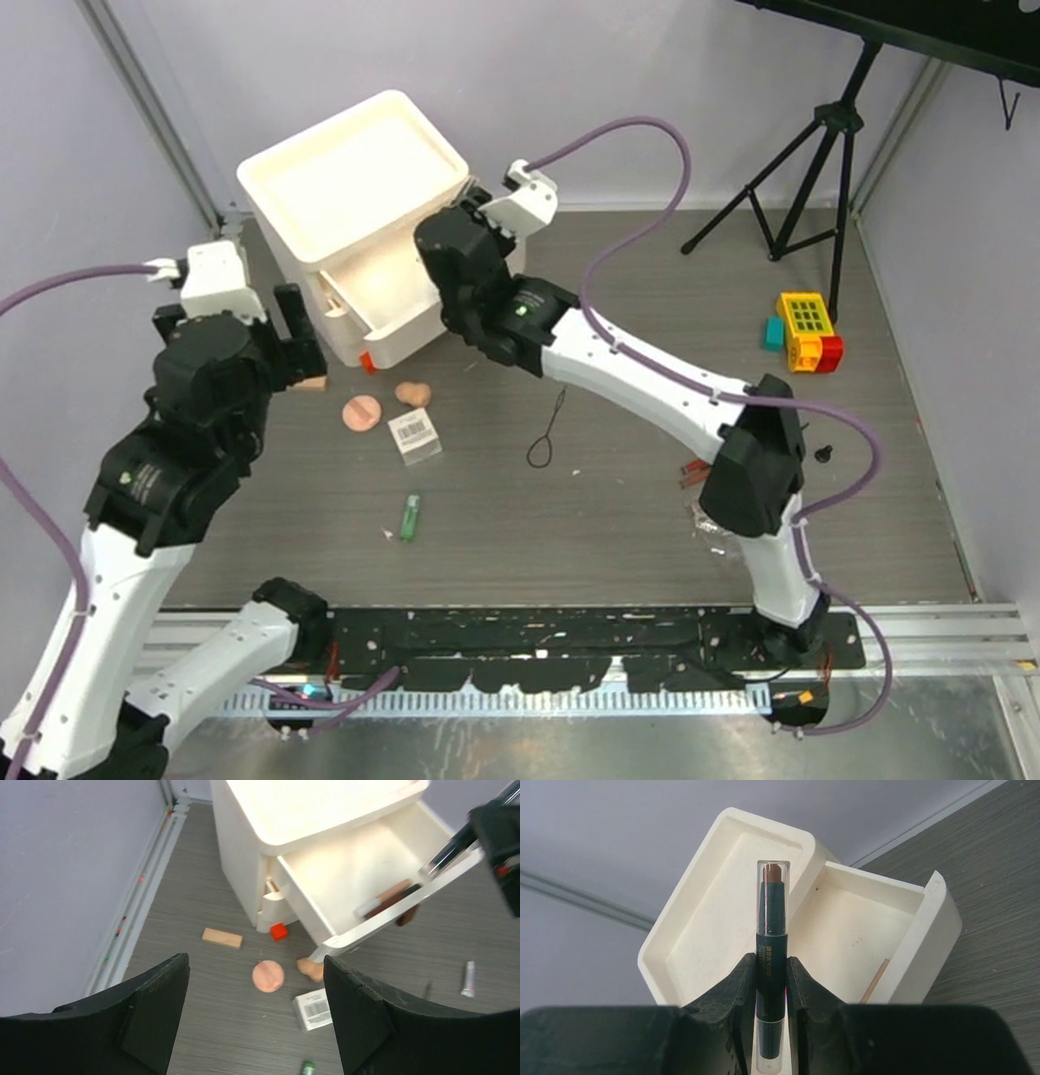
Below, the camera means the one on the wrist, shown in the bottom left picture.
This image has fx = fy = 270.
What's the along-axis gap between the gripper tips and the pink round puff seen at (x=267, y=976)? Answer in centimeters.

16.5 centimeters

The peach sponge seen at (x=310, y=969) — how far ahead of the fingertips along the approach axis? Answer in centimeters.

16.9 centimeters

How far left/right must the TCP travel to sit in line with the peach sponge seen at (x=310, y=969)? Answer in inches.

right: 3.7 inches

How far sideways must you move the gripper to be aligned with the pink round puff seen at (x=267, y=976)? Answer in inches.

right: 0.7 inches

